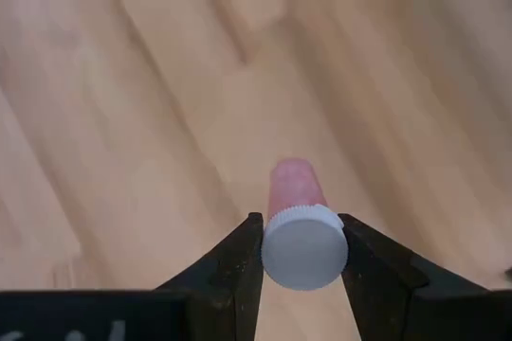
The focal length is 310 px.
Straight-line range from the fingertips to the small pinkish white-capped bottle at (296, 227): 0.025 m.
